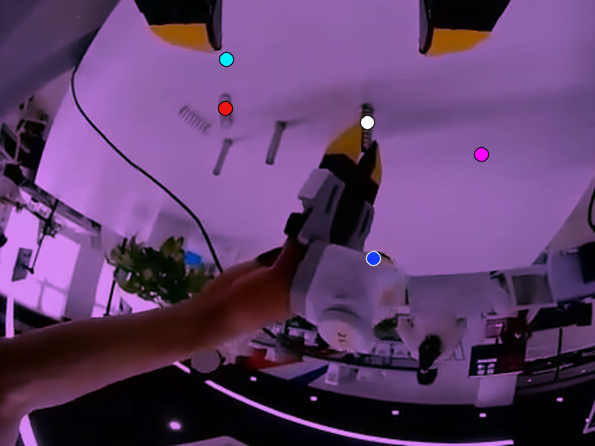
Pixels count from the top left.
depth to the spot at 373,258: 0.203m
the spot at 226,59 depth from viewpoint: 0.253m
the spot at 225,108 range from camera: 0.326m
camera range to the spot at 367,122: 0.272m
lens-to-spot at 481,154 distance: 0.314m
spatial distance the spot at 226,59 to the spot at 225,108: 0.080m
